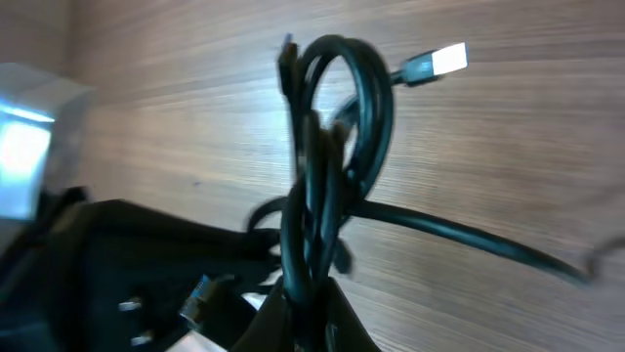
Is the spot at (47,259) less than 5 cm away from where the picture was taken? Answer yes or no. no
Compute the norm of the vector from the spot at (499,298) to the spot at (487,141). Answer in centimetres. approximately 13.8 cm
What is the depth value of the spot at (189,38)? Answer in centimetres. approximately 48.9 cm
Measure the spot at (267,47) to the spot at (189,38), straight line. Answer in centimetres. approximately 16.0 cm
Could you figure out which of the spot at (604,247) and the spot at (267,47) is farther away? the spot at (267,47)
